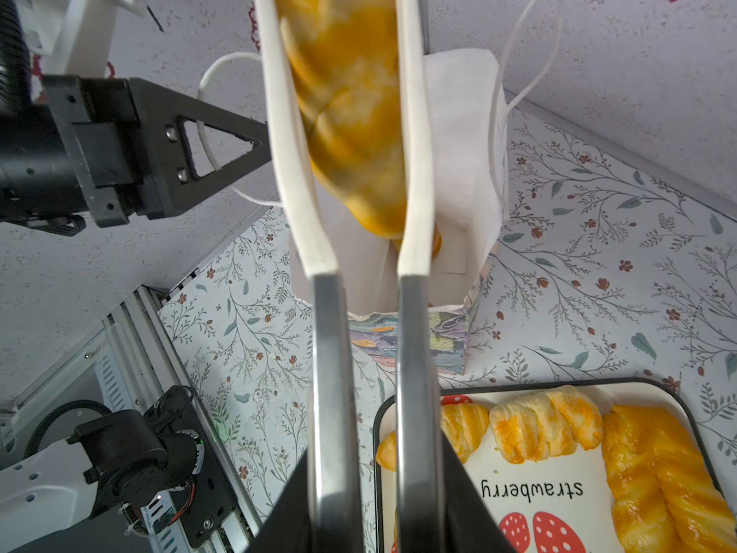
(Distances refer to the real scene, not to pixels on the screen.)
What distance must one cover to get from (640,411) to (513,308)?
164 mm

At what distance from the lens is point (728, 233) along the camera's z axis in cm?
38.7

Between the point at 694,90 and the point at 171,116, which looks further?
the point at 694,90

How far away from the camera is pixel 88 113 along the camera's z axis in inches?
5.78

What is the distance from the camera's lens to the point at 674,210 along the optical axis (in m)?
0.413

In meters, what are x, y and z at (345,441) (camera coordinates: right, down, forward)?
(-0.004, 0.031, 0.064)

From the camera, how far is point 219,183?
0.646 ft

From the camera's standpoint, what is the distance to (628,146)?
0.476 meters

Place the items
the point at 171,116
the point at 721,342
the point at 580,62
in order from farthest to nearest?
1. the point at 580,62
2. the point at 721,342
3. the point at 171,116

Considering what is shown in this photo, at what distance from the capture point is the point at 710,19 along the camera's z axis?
320 millimetres

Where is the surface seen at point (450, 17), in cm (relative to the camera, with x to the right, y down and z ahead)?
(15.8, -46.1, 57.1)

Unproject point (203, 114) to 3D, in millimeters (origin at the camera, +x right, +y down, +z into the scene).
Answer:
(-96, -89, 183)

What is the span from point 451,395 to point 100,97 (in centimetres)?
40.2

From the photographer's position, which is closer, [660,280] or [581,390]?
[581,390]

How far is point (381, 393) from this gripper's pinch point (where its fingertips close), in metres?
0.348

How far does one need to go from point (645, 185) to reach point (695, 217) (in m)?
0.072

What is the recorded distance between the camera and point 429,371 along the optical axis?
2.65 inches

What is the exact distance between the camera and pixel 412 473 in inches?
2.53

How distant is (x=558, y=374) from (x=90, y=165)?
46.8 cm

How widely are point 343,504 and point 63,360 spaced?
76.6 centimetres

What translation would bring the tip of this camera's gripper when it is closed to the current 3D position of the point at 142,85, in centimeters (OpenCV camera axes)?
(-11.7, -13.9, 6.3)

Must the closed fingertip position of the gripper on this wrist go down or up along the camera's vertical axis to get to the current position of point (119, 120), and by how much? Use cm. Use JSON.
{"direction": "up", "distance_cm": 12.2}

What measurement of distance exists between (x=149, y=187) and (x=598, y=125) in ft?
2.047

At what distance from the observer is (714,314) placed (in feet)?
1.184

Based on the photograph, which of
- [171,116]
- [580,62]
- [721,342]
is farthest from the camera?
[580,62]

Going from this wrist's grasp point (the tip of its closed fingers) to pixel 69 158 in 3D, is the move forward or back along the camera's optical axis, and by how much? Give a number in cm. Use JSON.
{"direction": "forward", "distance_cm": 6.8}

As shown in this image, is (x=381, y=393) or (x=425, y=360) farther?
(x=381, y=393)
